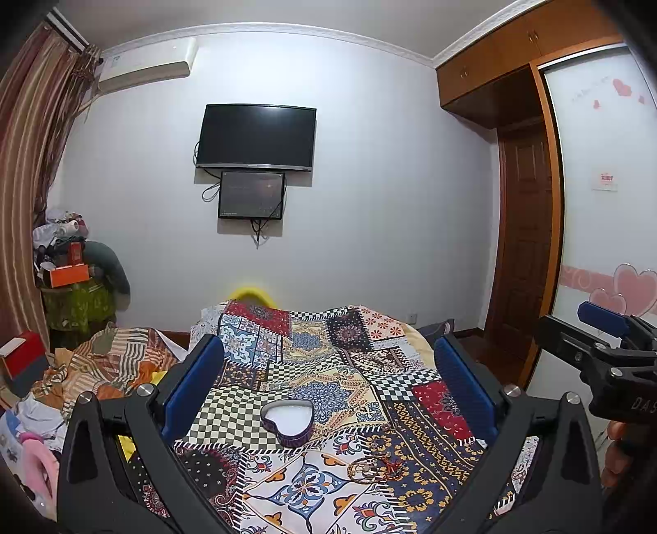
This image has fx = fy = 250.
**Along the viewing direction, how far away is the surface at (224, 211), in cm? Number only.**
139.4

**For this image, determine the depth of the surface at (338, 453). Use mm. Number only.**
298

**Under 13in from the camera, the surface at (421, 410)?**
no

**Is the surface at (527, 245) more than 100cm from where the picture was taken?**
yes

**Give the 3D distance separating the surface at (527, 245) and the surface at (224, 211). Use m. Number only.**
2.248

